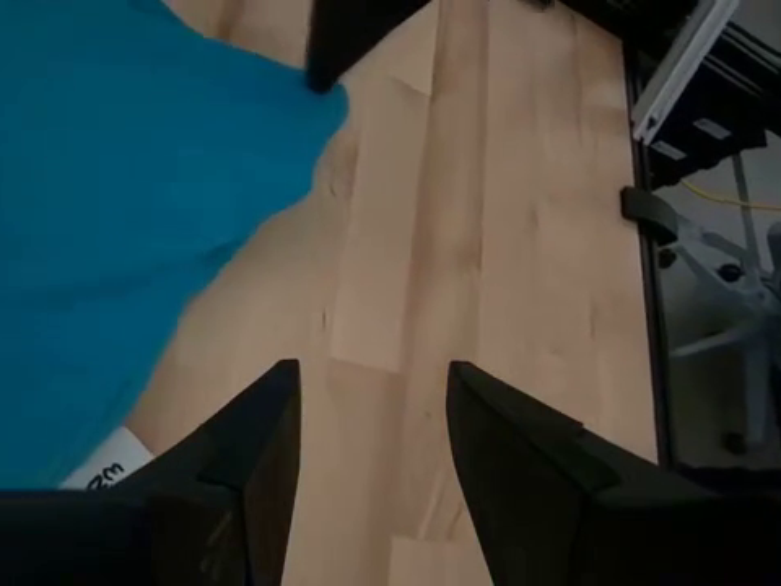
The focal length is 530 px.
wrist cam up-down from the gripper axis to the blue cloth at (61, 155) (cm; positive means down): -3.5
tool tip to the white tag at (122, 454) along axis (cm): 8.1
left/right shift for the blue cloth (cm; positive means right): -13.4
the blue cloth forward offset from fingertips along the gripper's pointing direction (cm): 14.4
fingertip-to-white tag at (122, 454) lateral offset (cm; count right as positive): -9.7
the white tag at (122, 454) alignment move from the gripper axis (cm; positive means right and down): [-9.7, 7.7]
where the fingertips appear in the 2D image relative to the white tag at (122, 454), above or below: above
